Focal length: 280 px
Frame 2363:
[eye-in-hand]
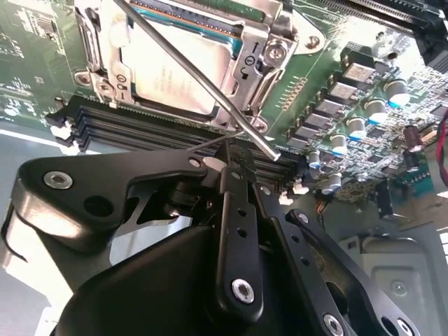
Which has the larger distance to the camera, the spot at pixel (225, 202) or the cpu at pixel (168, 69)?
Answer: cpu at pixel (168, 69)
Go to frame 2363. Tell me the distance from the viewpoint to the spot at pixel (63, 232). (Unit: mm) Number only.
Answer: 65
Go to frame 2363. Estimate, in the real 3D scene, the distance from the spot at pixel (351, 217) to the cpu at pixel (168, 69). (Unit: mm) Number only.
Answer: 179
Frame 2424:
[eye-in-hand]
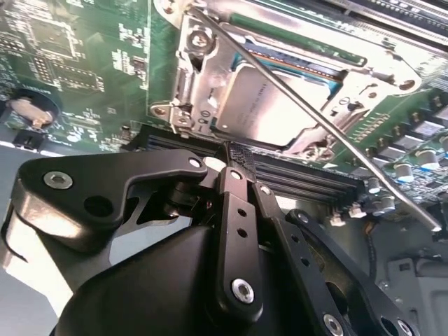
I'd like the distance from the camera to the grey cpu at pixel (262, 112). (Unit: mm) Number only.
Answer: 121
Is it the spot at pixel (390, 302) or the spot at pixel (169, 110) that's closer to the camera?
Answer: spot at pixel (390, 302)
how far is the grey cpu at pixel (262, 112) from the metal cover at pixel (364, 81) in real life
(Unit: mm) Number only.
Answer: 41
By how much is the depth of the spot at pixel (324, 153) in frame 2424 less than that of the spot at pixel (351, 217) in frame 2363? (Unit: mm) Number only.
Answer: 70
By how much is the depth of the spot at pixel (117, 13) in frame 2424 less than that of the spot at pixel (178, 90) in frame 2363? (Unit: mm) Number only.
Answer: 29
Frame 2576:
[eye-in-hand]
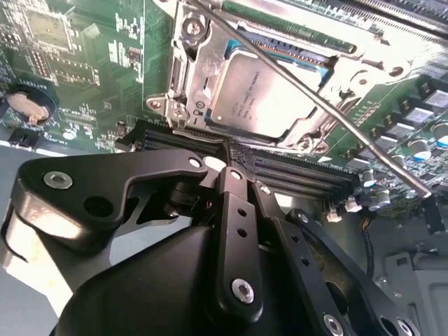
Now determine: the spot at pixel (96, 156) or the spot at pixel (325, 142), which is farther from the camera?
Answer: spot at pixel (325, 142)
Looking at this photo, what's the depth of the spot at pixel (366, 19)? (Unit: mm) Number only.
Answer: 94
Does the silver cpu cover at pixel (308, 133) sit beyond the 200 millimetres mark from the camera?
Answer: no
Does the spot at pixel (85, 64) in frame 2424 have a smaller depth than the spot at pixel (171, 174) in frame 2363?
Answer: no
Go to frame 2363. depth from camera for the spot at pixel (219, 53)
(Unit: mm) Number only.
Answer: 108
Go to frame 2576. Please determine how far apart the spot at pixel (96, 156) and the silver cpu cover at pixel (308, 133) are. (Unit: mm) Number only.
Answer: 102
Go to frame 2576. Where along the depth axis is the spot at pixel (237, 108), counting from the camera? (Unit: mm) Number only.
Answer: 128
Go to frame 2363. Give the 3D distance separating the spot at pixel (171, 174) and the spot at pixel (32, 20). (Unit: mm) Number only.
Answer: 89
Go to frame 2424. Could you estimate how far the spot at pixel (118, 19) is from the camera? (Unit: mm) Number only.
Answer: 100
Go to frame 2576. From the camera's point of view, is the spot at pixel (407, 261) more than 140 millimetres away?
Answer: yes
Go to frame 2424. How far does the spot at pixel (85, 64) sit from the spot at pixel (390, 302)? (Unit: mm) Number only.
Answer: 150
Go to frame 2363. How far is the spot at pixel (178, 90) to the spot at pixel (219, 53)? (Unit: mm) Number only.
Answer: 29
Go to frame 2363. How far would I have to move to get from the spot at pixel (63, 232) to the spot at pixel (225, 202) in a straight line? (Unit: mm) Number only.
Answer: 48
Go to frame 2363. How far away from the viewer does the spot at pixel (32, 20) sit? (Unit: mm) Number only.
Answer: 114
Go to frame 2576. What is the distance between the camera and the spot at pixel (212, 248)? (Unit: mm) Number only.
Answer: 79
